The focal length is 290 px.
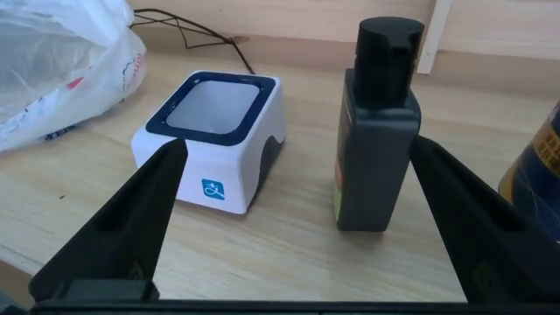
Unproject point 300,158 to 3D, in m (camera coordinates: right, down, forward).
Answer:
(0.019, 0.001, 0.273)

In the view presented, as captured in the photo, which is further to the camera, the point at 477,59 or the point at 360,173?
the point at 477,59

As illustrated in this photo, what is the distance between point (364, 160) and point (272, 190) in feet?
0.33

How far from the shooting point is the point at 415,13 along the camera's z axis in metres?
0.43

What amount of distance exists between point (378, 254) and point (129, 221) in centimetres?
16.6

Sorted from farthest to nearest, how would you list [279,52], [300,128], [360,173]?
[279,52] → [300,128] → [360,173]

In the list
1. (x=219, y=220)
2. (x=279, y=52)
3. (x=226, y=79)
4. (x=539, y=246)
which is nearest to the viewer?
(x=539, y=246)

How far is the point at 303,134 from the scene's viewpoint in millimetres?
303

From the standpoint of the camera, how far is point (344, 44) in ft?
1.60

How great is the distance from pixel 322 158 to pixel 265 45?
31.5 centimetres

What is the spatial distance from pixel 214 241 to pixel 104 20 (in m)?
0.36

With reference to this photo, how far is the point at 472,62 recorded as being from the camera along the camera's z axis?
1.327 ft

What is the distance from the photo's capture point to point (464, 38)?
0.41m

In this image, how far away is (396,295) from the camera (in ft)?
0.57

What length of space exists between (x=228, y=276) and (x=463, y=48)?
0.45 m

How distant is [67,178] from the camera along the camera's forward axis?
269mm

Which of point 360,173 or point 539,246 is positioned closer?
point 539,246

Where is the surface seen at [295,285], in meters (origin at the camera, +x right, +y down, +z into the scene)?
(0.010, 0.081, 0.182)

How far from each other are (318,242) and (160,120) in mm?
153

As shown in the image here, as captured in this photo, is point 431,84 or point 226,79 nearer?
point 226,79

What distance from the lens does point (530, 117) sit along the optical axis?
1.003 ft

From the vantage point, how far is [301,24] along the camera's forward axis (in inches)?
20.08

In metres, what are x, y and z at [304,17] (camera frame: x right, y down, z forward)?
(0.042, -0.245, 0.500)
